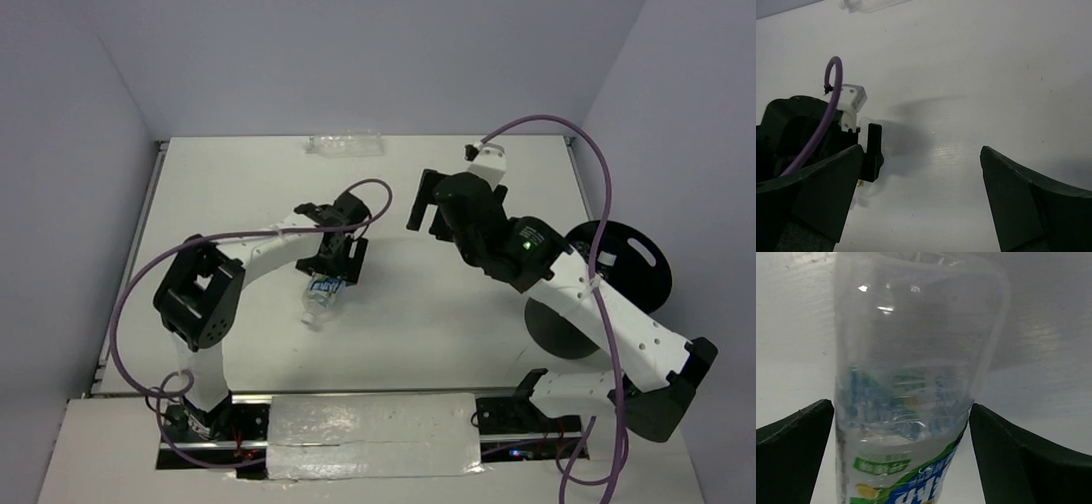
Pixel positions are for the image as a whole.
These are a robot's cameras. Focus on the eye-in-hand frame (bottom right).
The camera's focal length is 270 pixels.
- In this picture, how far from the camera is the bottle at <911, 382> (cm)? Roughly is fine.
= 13
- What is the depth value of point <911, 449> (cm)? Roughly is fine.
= 12
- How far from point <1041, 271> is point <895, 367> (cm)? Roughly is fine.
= 9
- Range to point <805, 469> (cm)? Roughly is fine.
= 11
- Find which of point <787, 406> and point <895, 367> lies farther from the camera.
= point <787, 406>
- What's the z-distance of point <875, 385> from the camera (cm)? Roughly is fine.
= 12
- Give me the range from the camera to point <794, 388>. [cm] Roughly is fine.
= 18
